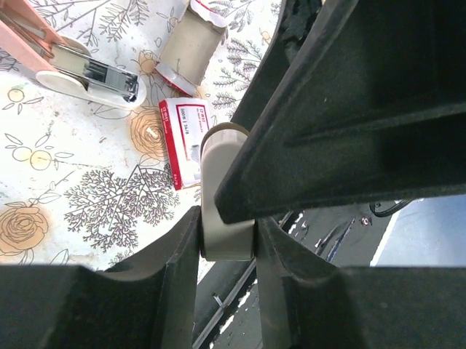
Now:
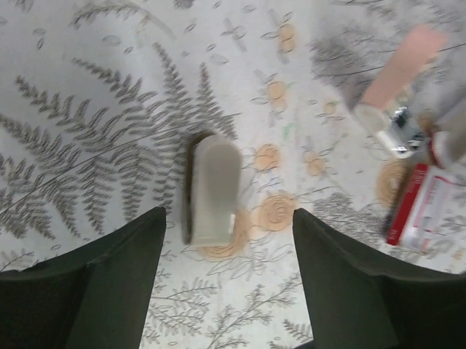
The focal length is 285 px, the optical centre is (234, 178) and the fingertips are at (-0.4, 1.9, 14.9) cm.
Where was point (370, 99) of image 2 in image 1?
[31, 67]
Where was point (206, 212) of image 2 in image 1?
out of view
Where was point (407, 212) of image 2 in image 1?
[174, 152]
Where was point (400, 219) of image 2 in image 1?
[173, 162]
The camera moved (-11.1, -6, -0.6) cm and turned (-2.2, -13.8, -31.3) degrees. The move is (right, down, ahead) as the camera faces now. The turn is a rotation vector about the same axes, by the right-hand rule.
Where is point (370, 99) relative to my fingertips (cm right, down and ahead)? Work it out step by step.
In image 1: (31, 67)
Lens distortion: small
With the camera's turn undone = (31, 67) rotated by (2.2, 13.8, 31.3) degrees = (194, 1)
Parallax in x = 194 − 370 = -176 px
Pixels from centre = 194 − 234 = -40 px
Depth = (focal length × move right − pixels from centre × move ahead) / parallax = (285 × (-11.1) − (-40) × (-0.6)) / (-176) = (-3163.5 − 24) / (-176) = -3187.5 / (-176) = 18.1 cm
Right of the camera = (x − centre x) × depth / focal length = (370 − 234) × 18.1 / 285 = 8.6 cm
Down from the camera = (y − centre y) × depth / focal length = (99 − 178) × 18.1 / 285 = -5.0 cm
From the fingertips = (right, down, depth) − fingertips = (8.6, -5.0, 18.1) − (-0.4, 1.9, 14.9) = (9.0, -6.9, 3.2) cm
Between the fingers? no
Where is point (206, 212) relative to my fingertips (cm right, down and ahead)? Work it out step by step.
In image 1: out of view, so can't triangulate
Depth ≈ 14.5 cm
Right of the camera = (x − centre x) × depth / focal length = (206 − 234) × 14.5 / 285 = -1.4 cm
Down from the camera = (y − centre y) × depth / focal length = (212 − 178) × 14.5 / 285 = 1.7 cm
From the fingertips = (right, down, depth) − fingertips = (-1.4, 1.7, 14.5) − (-0.4, 1.9, 14.9) = (-1.0, -0.2, -0.4) cm
Between the fingers? yes
